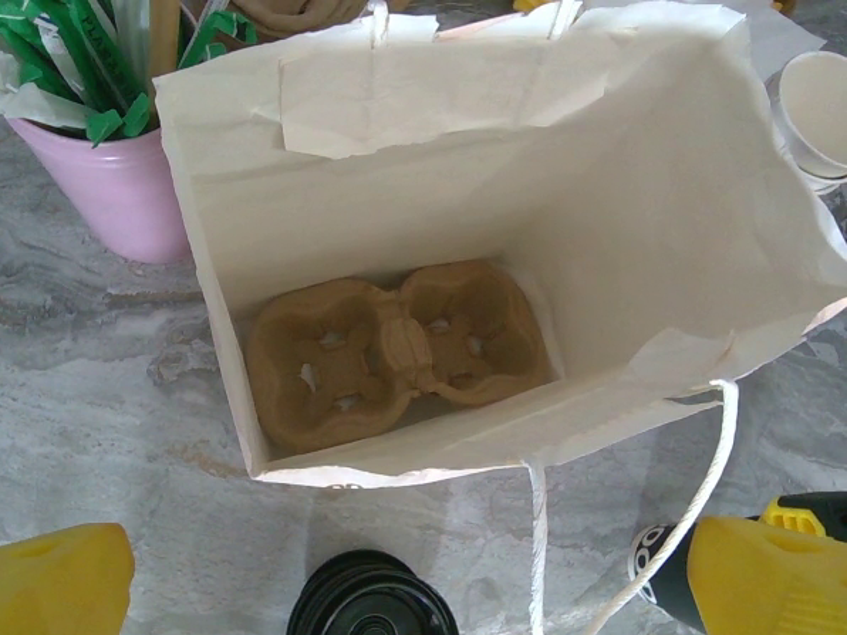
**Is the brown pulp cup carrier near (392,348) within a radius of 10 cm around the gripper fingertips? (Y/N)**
N.

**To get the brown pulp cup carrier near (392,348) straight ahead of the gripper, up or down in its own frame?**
Down.

